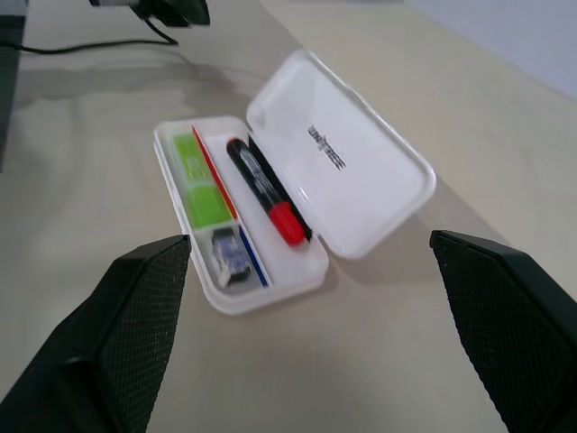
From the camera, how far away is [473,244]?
0.082 m

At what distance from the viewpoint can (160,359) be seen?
7.7 centimetres

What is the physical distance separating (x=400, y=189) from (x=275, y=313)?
0.376ft

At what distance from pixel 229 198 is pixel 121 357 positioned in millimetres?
226

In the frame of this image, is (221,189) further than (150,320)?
Yes

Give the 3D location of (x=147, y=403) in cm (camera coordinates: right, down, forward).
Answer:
(-2.7, 3.7, 6.9)

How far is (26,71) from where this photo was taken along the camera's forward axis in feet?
1.298

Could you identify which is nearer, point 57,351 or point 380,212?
point 57,351

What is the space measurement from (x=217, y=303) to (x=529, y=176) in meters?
0.361

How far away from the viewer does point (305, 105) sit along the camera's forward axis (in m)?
0.306

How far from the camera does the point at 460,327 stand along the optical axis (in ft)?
0.284

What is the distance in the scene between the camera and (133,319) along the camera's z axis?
0.065 m

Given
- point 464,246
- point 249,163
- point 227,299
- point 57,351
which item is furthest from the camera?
point 249,163

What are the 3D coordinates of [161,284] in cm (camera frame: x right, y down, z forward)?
(-2.8, 1.6, 8.0)

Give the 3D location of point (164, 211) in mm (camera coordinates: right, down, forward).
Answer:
(-97, -4, 288)

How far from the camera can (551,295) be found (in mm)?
63

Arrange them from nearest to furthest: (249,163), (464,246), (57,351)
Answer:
(57,351) → (464,246) → (249,163)

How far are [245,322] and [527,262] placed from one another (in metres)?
0.182

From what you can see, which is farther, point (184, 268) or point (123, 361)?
point (184, 268)

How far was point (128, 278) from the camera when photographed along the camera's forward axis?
0.225 ft

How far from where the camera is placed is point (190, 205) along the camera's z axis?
28.1cm

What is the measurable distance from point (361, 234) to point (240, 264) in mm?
87
